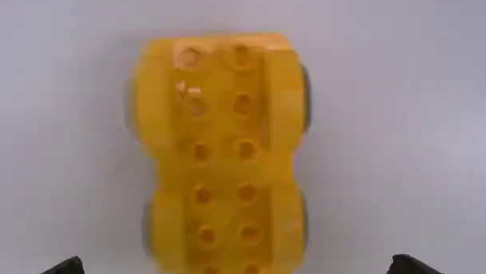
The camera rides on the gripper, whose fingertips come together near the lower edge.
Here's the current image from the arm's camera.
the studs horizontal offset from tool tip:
0.3 centimetres right
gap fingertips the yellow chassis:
3.8 centimetres
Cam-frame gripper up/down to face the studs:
up
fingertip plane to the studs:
2.9 centimetres
